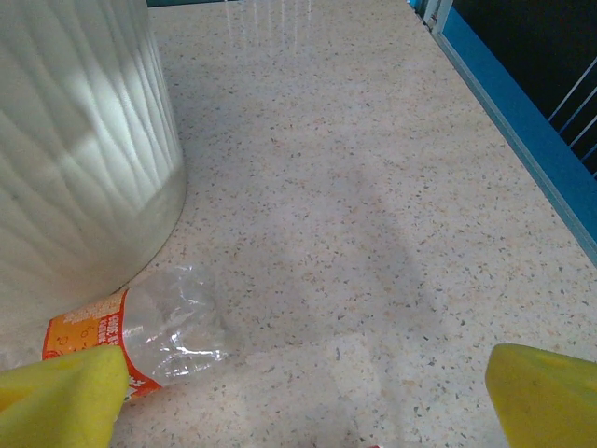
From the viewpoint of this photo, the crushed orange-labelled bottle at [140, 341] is 17.4 cm away.
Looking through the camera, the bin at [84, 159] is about 16.5 cm away.
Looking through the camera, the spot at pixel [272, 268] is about 25.9 cm away.
